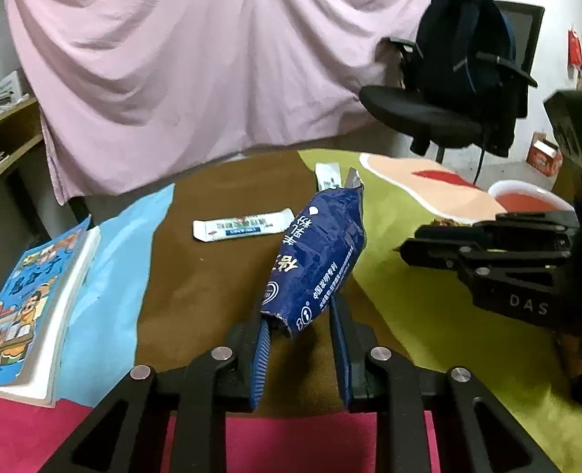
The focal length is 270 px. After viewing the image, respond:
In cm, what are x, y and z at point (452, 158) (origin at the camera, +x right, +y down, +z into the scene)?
(94.5, -45.7, 133.9)

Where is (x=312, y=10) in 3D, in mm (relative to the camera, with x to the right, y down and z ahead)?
(70, -791, 700)

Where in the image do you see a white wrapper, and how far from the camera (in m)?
[242,227], 0.210 m

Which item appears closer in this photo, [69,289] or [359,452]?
[359,452]

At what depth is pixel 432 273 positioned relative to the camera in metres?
0.168

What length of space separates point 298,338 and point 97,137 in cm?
94.5

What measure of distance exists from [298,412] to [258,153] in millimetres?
1007

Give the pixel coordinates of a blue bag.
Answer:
[319, 253]

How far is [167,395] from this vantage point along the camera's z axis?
0.202 feet

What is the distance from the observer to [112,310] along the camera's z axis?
0.155 m

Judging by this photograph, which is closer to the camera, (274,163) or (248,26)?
(274,163)

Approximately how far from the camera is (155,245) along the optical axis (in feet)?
0.667

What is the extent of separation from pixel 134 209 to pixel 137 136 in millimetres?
686

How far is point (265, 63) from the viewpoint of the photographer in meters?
0.789

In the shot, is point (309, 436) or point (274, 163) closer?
point (309, 436)

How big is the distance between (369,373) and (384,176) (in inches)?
8.80

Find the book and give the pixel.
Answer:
(29,315)

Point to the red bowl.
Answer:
[530, 198]

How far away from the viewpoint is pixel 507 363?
102mm

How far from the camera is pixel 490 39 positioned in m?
0.420

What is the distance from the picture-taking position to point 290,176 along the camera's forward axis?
0.269m
